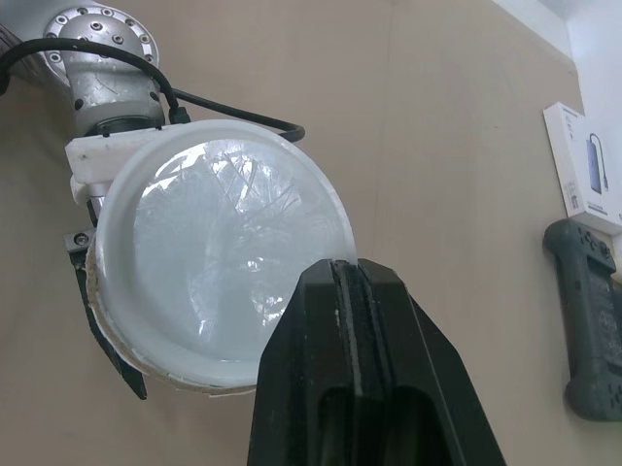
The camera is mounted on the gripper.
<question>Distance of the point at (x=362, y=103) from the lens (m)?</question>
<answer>0.399 m</answer>
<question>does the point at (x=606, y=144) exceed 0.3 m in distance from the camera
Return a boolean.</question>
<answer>true</answer>
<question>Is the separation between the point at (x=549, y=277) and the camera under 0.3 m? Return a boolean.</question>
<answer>false</answer>
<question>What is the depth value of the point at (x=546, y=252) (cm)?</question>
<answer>47.6 cm</answer>
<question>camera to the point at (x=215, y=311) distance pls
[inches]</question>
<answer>4.2 in</answer>
